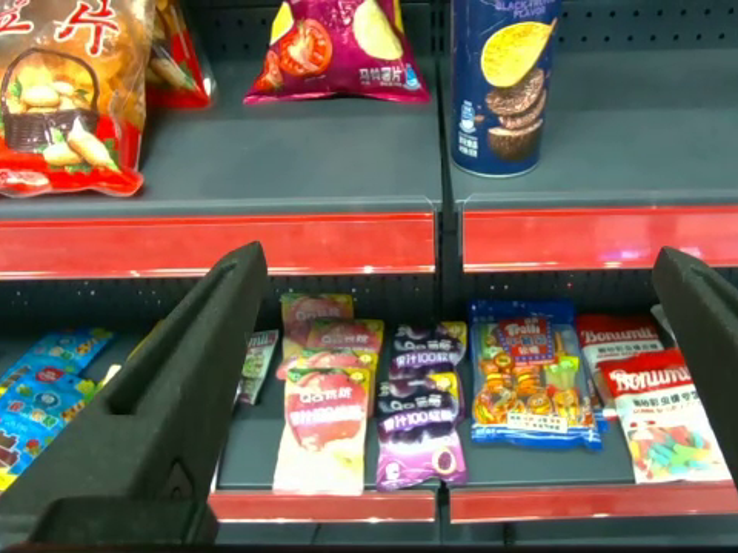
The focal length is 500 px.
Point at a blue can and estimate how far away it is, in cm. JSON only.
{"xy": [503, 28], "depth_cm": 28.7}
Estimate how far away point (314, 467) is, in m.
0.622
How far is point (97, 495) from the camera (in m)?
0.063
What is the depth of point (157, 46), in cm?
43.8
